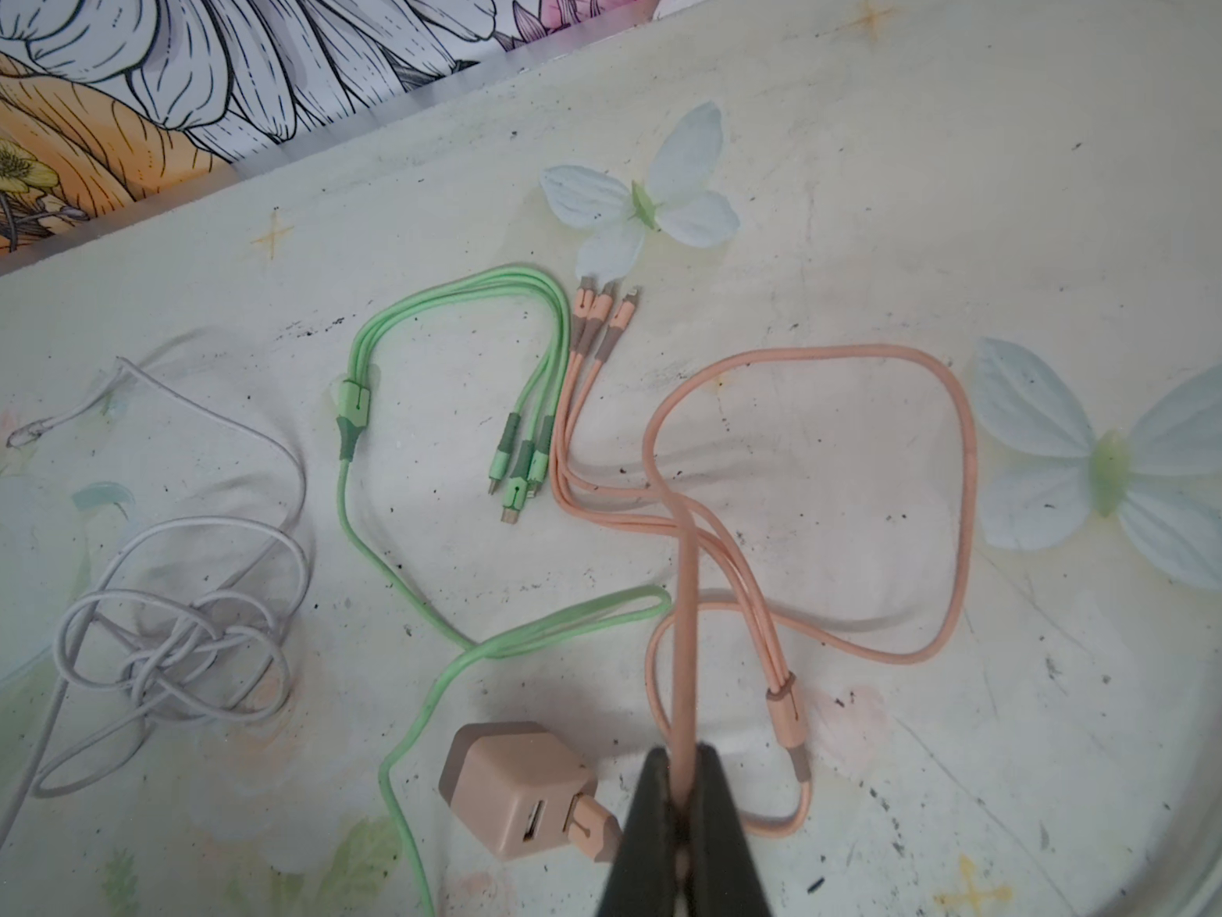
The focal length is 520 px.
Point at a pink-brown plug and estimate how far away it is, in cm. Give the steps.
Pixel: (513, 790)
Opposite edges: (440, 789), (595, 793)
Size in the image = sqrt((595 - 440)^2 + (793 - 789)^2) = 155 px
True size ≈ 5.8 cm
Distance = focal length * true size / size in the image = 520 * 5.8 / 155 = 19.5 cm
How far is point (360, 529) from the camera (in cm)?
27.9
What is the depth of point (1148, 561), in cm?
19.5
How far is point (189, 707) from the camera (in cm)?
28.0
